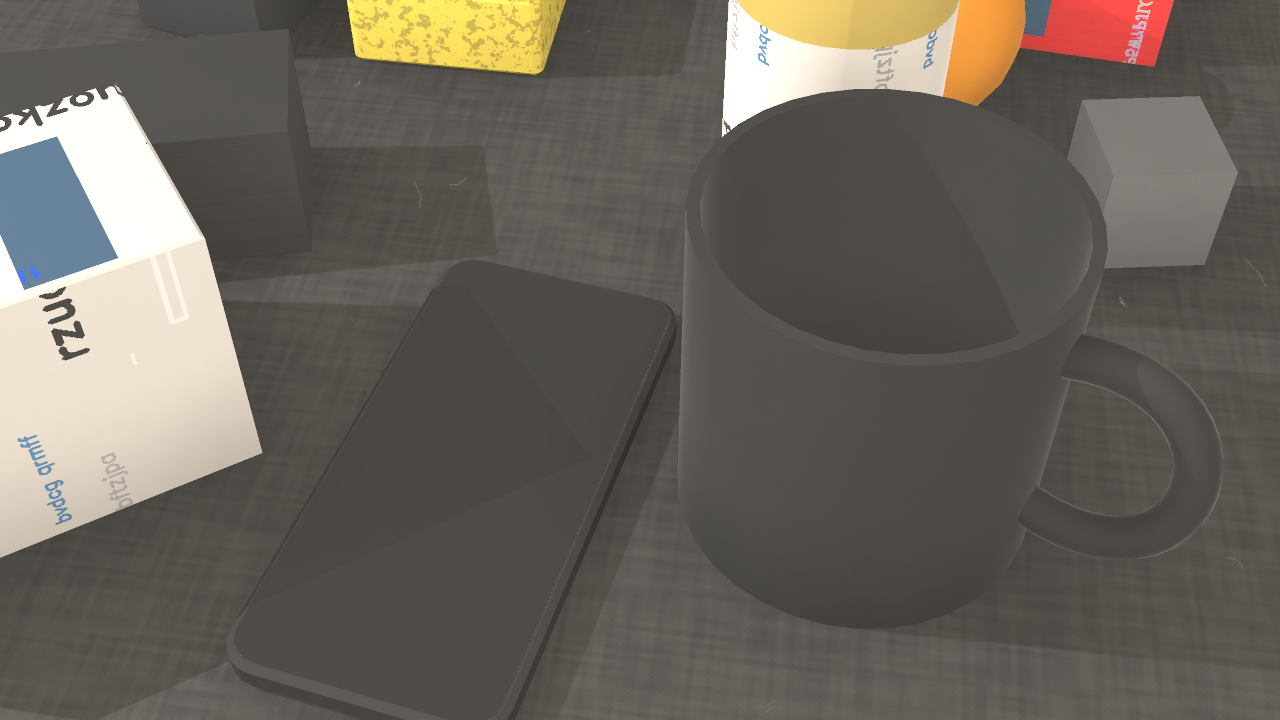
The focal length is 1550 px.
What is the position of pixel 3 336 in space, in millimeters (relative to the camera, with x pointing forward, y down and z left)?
(330, -5, 136)

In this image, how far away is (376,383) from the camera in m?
0.403

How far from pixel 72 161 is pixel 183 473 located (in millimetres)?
81

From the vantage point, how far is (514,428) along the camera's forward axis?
1.279 feet

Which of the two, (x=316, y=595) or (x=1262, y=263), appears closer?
(x=316, y=595)

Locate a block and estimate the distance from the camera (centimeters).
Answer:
[1154,177], 42.0 centimeters

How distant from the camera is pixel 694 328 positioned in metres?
0.331

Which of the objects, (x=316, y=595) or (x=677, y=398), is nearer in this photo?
(x=316, y=595)

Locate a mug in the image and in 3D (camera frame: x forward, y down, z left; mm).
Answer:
[893,438], at (310, 16, -51)

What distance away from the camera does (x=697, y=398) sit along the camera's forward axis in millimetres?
342

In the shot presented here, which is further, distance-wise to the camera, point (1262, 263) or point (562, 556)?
point (1262, 263)

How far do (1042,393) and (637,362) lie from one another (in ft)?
0.401

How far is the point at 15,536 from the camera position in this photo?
1.211 ft

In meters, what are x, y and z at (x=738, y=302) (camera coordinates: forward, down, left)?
(0.306, -0.011, -0.019)

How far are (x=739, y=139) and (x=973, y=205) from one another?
0.203 feet

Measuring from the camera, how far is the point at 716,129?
0.487m

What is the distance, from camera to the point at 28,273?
1.089 ft

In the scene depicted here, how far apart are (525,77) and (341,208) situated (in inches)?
3.28

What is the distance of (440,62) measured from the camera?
0.506 m
